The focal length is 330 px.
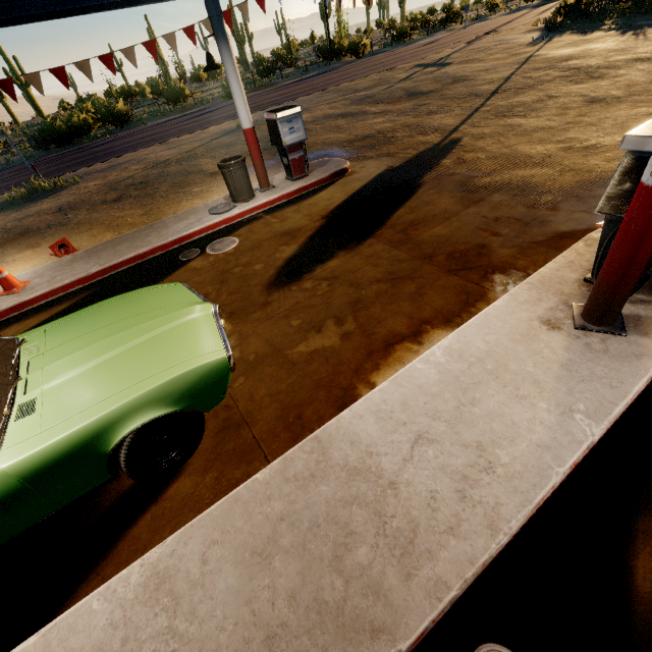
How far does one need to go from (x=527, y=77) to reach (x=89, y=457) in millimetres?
17464

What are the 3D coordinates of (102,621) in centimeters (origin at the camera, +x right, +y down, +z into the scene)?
(-148, 195, 215)

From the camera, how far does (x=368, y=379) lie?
3502 millimetres

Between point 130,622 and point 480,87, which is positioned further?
point 480,87

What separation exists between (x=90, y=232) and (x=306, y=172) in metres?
5.87

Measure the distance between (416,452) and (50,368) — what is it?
10.8 feet

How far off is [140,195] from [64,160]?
10.8 m

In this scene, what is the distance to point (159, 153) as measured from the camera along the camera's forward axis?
13617 mm

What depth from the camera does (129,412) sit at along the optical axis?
8.41 feet

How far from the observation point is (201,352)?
294cm

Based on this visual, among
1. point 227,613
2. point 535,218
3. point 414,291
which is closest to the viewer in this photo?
point 227,613

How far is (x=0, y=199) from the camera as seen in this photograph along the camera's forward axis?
12.7 metres

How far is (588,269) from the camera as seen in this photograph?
3895 millimetres

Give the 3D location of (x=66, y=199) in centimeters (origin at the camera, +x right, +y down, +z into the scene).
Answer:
(-886, -433, 1114)

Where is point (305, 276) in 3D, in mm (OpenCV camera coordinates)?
(-337, -796, 5254)

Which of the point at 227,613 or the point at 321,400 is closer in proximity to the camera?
the point at 227,613

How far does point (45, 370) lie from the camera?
2934 millimetres

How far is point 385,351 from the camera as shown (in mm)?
3807

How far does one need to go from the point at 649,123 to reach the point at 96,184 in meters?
14.6

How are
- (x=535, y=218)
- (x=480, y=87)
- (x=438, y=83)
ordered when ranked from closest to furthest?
1. (x=535, y=218)
2. (x=480, y=87)
3. (x=438, y=83)

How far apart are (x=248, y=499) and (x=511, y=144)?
967 cm

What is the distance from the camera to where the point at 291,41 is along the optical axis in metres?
51.2

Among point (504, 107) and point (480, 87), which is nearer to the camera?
point (504, 107)
